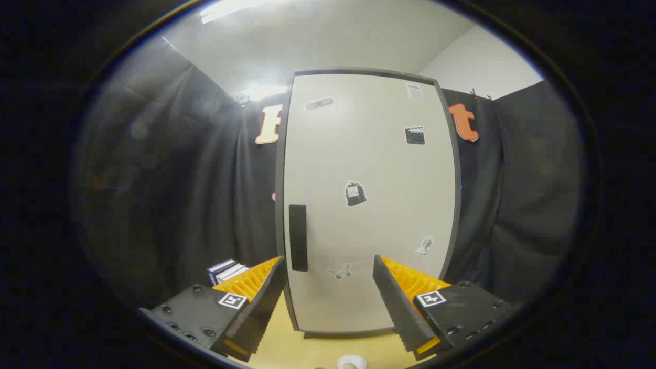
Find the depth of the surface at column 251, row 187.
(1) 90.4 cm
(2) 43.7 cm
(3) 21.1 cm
(1) 90.4 cm
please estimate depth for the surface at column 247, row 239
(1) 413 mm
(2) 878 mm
(2) 878 mm
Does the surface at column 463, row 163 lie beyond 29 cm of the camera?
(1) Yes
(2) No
(1) Yes
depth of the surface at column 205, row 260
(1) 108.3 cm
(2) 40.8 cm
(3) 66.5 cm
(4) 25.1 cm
(3) 66.5 cm
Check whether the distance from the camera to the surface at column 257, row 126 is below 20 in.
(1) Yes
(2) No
(2) No
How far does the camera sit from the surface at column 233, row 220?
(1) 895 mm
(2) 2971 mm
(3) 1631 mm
(1) 895 mm
